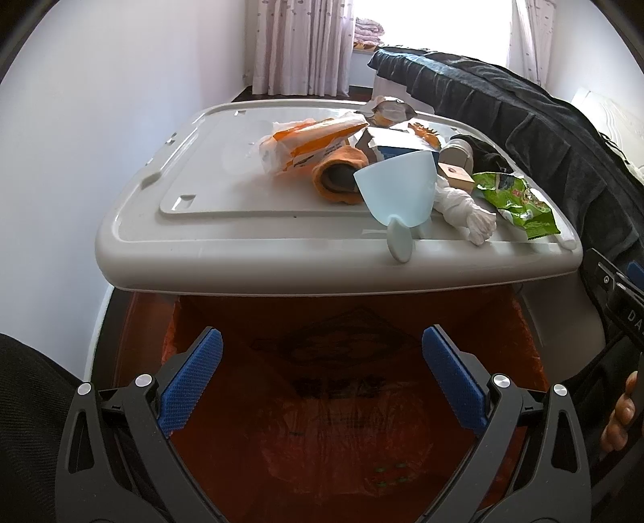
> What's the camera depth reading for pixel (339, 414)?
37.1 cm.
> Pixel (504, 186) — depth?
22.0 cm.
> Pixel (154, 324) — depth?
47.2 cm.
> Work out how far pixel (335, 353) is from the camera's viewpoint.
30.4 cm.
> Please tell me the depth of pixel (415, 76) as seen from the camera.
71.9 cm.
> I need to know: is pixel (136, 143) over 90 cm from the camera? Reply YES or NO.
NO.
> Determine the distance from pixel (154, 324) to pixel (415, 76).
118.1 cm.
